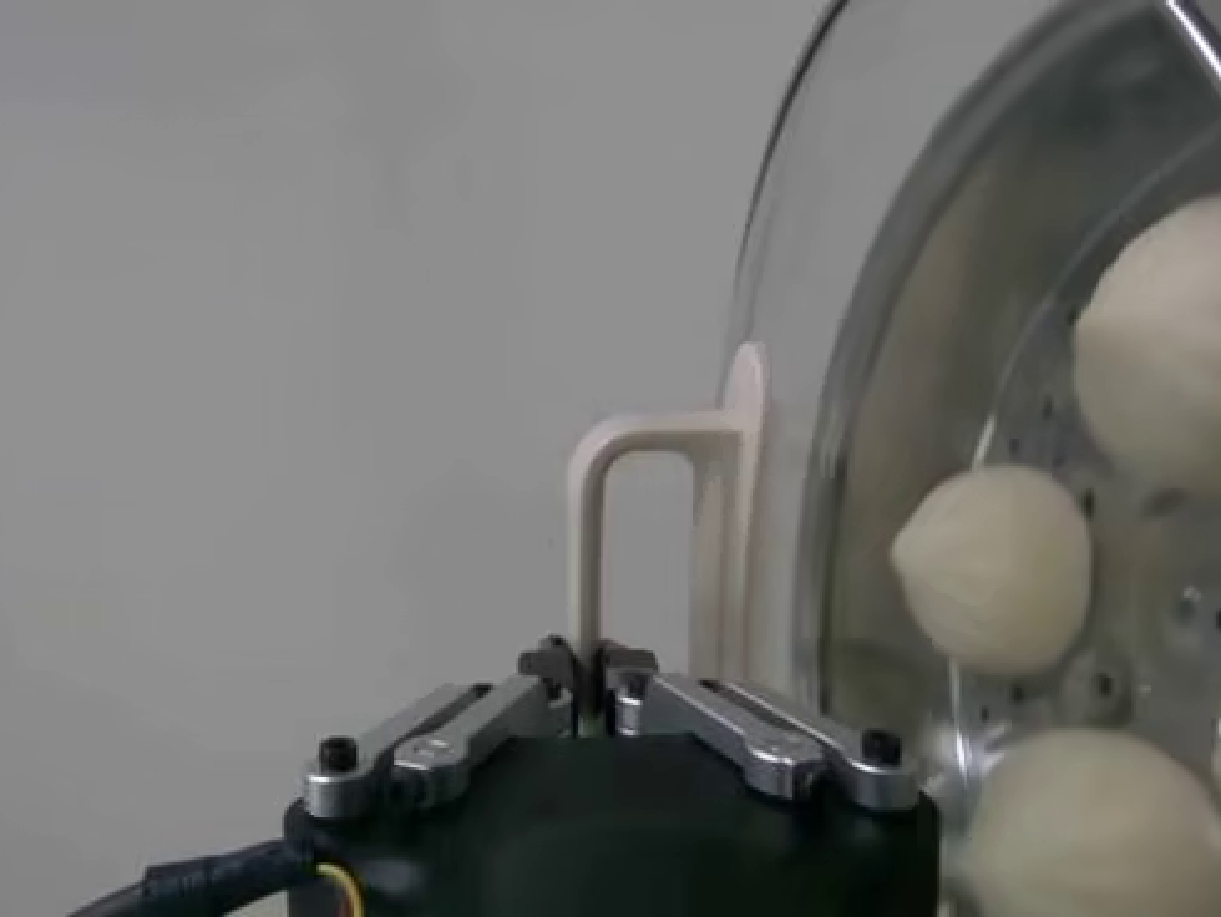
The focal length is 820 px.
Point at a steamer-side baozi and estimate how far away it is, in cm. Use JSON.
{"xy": [995, 541], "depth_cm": 28.2}
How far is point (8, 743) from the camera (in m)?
0.583
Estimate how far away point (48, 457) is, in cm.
55.5
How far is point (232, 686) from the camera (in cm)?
57.3
